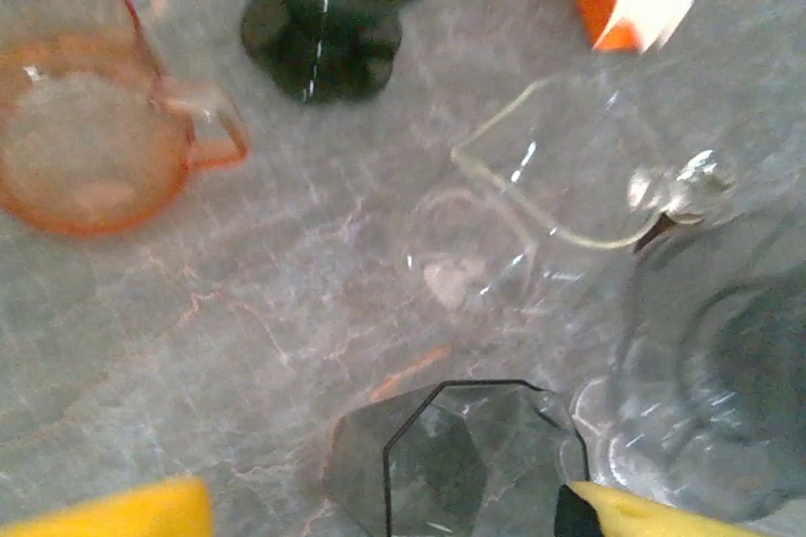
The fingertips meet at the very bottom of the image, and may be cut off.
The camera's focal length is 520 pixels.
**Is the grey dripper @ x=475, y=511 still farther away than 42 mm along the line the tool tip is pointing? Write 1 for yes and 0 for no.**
1

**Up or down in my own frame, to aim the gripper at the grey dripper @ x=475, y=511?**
down

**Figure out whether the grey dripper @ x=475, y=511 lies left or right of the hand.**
right

